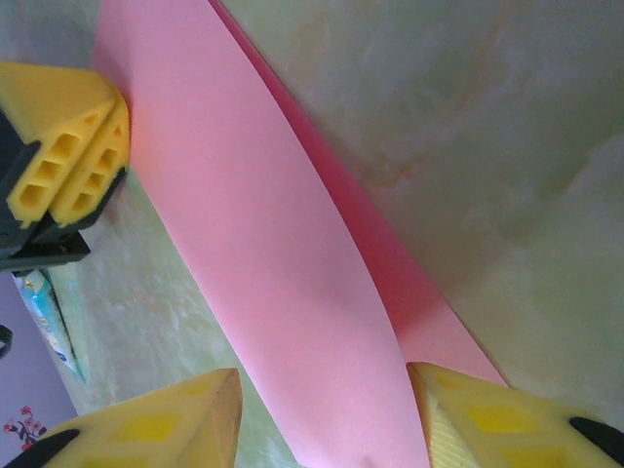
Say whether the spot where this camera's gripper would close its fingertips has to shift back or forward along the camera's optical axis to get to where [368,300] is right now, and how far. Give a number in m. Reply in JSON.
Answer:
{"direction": "forward", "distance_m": 0.018}

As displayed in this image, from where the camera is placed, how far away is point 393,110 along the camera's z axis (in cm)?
8.7

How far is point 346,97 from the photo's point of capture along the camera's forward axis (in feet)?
0.310

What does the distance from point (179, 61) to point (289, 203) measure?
0.066 metres

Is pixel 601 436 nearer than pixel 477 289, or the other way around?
pixel 601 436

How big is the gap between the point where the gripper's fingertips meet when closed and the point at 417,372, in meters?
0.024

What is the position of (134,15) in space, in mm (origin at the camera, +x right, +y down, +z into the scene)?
(-68, -83, 142)

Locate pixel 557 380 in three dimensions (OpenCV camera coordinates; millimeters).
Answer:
(53, 32, 82)

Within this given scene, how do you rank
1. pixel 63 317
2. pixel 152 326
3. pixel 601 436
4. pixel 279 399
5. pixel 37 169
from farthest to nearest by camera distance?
1. pixel 63 317
2. pixel 152 326
3. pixel 279 399
4. pixel 37 169
5. pixel 601 436

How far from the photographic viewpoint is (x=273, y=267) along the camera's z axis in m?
0.135

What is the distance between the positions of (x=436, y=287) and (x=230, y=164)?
8.0 centimetres

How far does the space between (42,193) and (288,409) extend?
131mm

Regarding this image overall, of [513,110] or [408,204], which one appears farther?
[408,204]

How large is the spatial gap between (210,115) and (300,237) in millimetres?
54

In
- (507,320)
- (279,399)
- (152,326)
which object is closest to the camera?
(507,320)

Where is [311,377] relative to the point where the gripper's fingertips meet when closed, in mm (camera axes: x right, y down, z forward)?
(-3, 17, 48)

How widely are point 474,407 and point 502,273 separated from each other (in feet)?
0.096

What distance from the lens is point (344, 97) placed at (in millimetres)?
95

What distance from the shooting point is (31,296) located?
0.378m

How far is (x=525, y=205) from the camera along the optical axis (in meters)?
0.076

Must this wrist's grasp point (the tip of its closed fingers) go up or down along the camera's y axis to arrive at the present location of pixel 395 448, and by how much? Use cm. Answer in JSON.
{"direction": "down", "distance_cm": 3.3}

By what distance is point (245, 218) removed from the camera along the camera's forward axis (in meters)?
0.137

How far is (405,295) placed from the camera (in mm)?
102

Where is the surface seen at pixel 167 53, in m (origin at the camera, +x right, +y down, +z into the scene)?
(-0.053, -0.066, 0.136)

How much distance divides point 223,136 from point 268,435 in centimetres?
13.8

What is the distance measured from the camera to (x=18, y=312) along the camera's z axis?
0.595 metres

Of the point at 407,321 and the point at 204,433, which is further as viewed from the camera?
the point at 407,321
